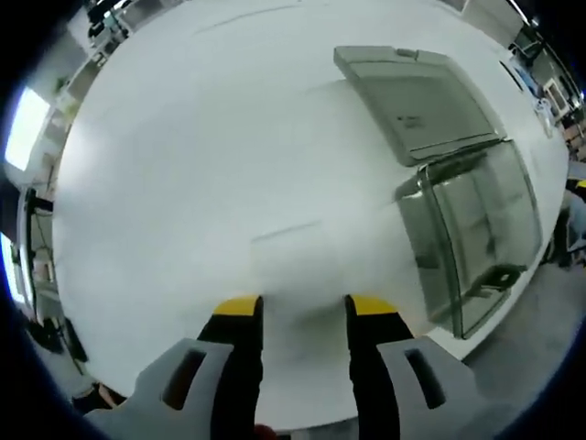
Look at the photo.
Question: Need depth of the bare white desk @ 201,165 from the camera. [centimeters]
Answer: I'd say 14.3 cm.

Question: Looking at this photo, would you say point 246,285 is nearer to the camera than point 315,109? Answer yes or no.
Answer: Yes.

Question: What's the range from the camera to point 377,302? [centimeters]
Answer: That's 9.4 cm.

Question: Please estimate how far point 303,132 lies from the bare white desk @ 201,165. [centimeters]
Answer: 8.8 cm

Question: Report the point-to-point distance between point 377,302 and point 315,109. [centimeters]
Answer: 15.1 cm or so.

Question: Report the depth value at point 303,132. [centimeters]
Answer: It's roughly 14.5 cm from the lens.

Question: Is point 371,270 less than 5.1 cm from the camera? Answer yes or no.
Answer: No.

